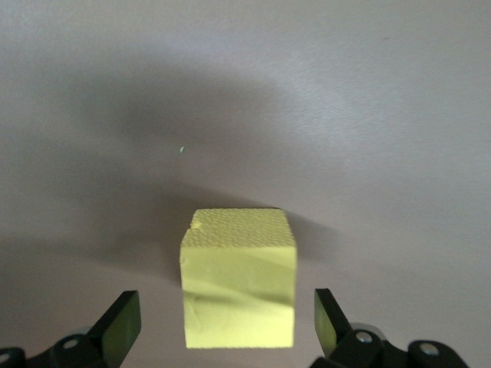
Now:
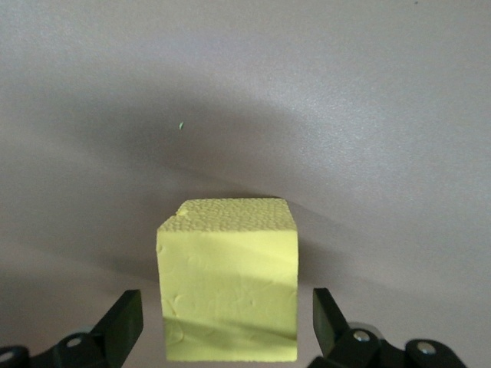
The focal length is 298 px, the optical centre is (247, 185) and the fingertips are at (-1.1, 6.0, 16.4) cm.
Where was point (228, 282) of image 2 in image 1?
[239, 288]
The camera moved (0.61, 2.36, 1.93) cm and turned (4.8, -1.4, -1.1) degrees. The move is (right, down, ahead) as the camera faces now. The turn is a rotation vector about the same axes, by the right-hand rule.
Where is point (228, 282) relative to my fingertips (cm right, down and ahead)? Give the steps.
Match in image 1: (239, 288)
Lens distortion: small
Without the rotation = (239, 288) rotated by (-4.8, 1.4, 1.1) degrees = (244, 317)
Parallax in y = 317 - 282 = 35 px
Pixels from centre = 317 - 185 = 132 px
Depth = (focal length × move down - pixels from centre × move ahead) / parallax = (298 × 2.36 - 132 × 1.93) / 35 = (703.28 - 254.76) / 35 = 448.52 / 35 = 12.8 cm
Right of the camera = (x - centre x) × depth / focal length = (228 - 247) × 12.8 / 298 = -0.8 cm
Down from the camera = (y - centre y) × depth / focal length = (282 - 185) × 12.8 / 298 = 4.2 cm
Offset = (right, down, depth) - fingertips = (-0.8, 4.2, 12.8) - (-1.1, 6.0, 16.4) = (0.3, -1.8, -3.6) cm
Is that point where the fingertips would close? no
